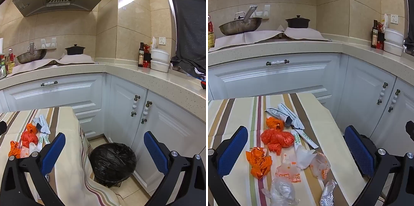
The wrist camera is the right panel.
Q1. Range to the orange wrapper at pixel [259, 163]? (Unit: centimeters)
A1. 21.0 cm

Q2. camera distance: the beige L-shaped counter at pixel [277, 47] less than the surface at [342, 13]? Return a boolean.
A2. True

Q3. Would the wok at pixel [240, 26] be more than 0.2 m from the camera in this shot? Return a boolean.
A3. True

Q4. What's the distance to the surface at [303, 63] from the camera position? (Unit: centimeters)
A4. 62.5 cm

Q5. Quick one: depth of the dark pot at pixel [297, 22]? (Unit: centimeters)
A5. 69.0 cm

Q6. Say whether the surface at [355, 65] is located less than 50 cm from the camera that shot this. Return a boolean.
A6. False

